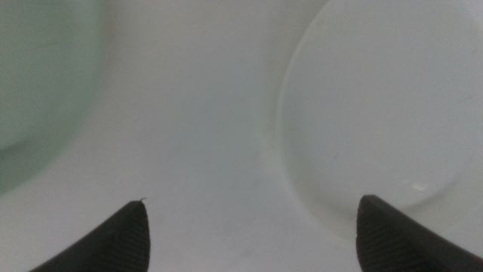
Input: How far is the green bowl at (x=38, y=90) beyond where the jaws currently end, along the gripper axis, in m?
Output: approximately 0.069 metres
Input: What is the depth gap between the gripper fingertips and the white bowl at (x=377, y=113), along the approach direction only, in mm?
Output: approximately 110 millimetres
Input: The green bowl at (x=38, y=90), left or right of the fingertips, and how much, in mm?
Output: left: 105 millimetres
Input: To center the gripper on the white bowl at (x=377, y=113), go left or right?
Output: right
